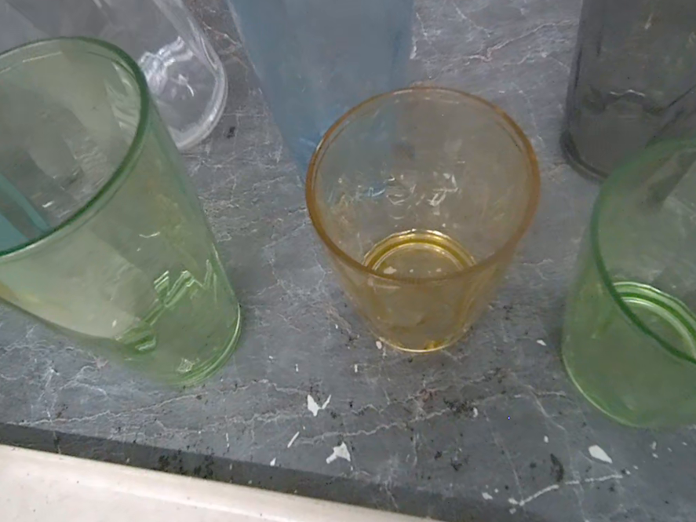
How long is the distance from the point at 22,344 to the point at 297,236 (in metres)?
0.16

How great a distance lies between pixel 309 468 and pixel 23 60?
18.6 centimetres

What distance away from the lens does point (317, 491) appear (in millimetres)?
231

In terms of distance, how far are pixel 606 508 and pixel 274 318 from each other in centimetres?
16.9

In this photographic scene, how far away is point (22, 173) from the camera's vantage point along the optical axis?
189 mm

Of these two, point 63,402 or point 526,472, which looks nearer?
point 526,472

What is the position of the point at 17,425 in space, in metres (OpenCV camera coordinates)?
(-0.169, 0.078, 0.263)

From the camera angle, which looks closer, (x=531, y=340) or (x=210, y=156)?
(x=531, y=340)

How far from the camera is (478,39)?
35.2 centimetres

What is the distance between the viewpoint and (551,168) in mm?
296

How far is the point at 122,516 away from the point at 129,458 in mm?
25

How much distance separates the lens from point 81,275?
0.15 m

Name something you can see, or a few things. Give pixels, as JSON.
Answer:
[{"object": "small amber glass", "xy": [423, 223]}]

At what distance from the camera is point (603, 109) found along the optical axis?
0.25m

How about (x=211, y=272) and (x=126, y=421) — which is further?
(x=126, y=421)

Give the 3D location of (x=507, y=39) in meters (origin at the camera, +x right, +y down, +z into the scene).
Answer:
(0.102, -0.134, 0.349)

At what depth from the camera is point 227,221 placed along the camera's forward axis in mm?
306

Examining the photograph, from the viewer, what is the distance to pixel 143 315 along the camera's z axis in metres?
0.19
